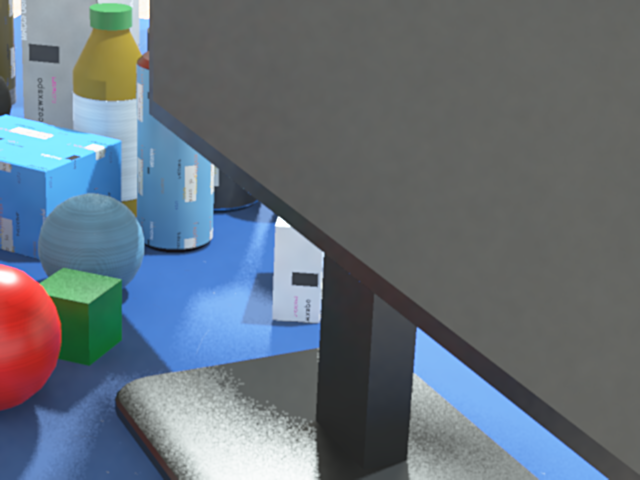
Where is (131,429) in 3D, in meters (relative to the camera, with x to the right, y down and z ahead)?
(-0.099, 0.099, 0.770)

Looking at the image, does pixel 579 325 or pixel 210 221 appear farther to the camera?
pixel 210 221

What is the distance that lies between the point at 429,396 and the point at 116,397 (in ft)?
0.561

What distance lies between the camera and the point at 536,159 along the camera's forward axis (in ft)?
1.783

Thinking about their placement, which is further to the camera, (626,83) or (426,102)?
(426,102)

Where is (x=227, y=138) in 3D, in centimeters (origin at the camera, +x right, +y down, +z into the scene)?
(-5.1, -5.6, 81.5)

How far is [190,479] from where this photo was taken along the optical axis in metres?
0.717

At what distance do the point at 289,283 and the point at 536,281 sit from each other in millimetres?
371

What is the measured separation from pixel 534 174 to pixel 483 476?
0.234m

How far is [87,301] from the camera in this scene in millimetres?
837

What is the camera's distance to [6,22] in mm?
1303

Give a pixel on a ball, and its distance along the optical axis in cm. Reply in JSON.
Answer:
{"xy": [92, 238], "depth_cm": 90.0}

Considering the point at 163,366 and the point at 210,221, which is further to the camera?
the point at 210,221

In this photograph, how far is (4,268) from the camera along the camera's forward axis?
78.5 centimetres

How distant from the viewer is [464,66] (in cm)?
58.1

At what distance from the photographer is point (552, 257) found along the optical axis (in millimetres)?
542

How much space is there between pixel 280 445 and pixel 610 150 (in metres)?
0.308

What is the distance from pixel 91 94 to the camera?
3.410 ft
